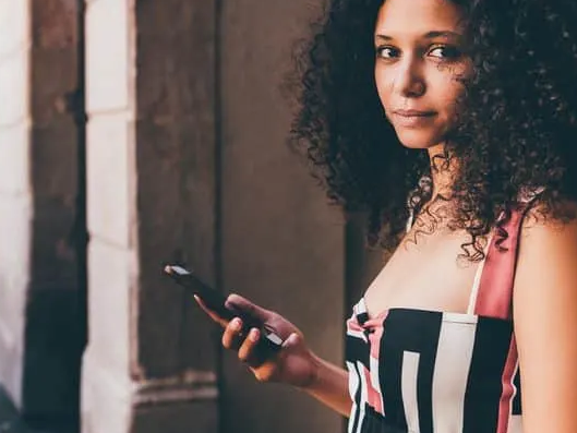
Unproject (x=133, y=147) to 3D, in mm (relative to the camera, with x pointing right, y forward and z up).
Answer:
(-593, 4206, 263)

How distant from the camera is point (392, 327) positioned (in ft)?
5.05

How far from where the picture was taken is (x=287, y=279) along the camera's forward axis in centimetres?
435

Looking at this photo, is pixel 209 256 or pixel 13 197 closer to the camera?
pixel 209 256

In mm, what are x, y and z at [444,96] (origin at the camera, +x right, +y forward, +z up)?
(219, 1532, 168)

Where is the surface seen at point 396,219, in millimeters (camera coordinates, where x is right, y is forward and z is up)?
(194, 1960, -6)

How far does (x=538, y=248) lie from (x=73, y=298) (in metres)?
6.21

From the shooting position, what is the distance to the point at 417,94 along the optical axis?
1551 mm

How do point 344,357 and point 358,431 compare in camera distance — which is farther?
point 344,357

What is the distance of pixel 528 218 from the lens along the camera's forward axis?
4.51 ft

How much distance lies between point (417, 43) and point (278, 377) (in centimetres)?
74

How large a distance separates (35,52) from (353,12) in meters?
5.53

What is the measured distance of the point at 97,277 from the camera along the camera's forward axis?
15.9ft

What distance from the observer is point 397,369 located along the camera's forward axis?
5.01ft

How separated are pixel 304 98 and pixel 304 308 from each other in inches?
97.8

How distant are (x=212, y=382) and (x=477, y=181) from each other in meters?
3.00

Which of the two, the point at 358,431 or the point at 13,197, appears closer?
the point at 358,431

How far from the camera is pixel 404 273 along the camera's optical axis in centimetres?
165

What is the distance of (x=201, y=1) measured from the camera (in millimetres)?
4236

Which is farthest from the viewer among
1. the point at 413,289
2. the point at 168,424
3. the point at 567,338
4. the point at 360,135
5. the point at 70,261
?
the point at 70,261

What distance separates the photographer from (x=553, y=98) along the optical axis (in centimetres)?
137

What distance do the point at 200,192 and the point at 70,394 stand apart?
11.1 feet

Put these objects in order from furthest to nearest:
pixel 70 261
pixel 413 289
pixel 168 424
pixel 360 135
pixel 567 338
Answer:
pixel 70 261 > pixel 168 424 > pixel 360 135 > pixel 413 289 > pixel 567 338
